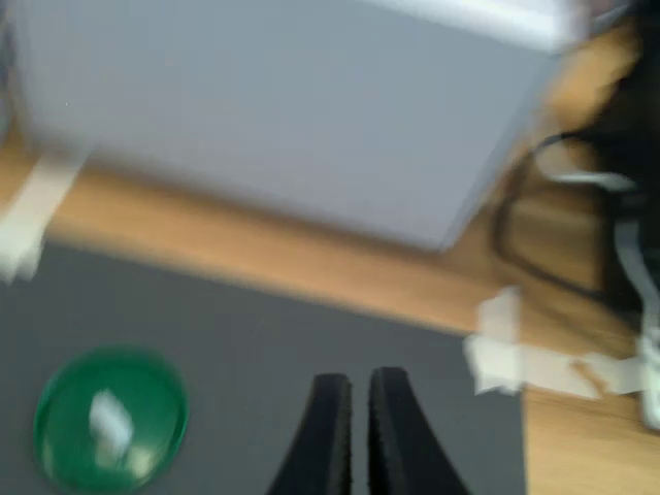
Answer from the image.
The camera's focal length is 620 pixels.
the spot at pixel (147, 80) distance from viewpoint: 0.411 m
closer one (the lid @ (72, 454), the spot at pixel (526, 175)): The lid @ (72, 454)
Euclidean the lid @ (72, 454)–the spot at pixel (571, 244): 0.399 m
